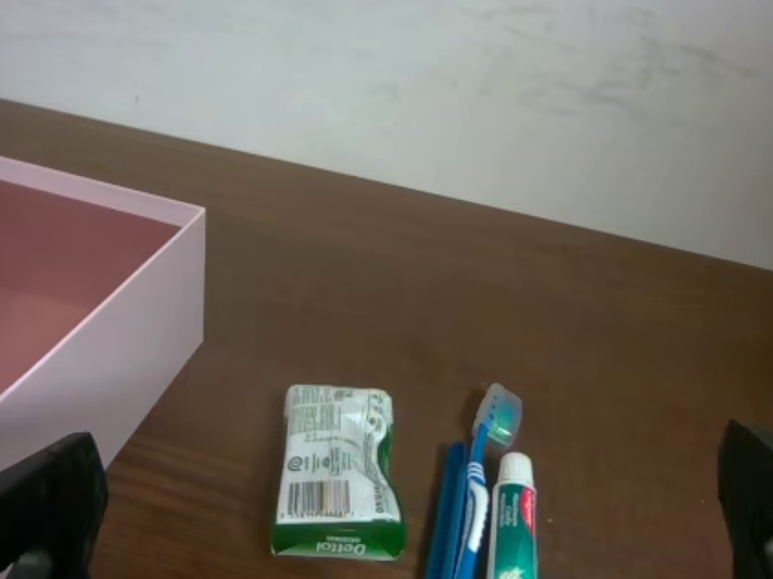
Input: The gripper should point straight at the green soap packet near (339,513). How far must it move in each in-plane direction, in inches? Round it. Positive means right and up.
Output: (-1, -5)
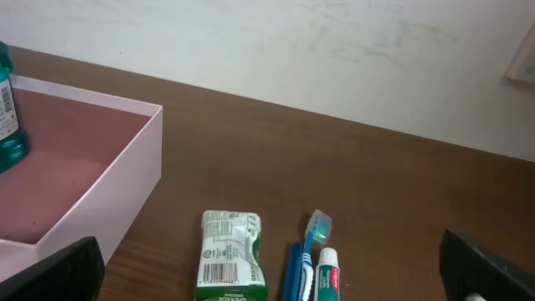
Input: The gripper should point straight at the green soap packet near (231,280). How far must it move in each in-plane direction, in inches? Round it. Count right and up as positive.
Output: (-1, -5)
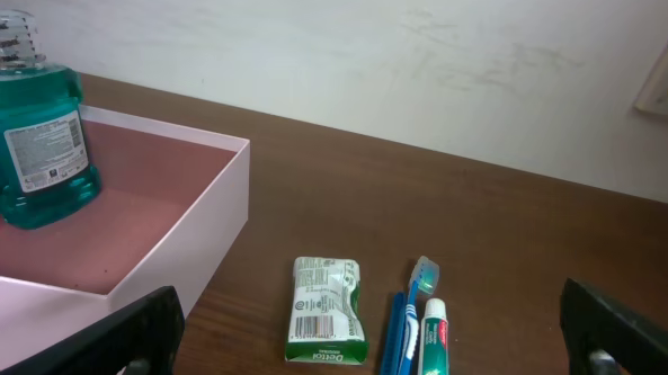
Input: The gripper should point straight at the green soap packet near (327,340). How far must it move in each in-plane direction, in inches? Round it. Count right and up as positive.
Output: (-1, -5)
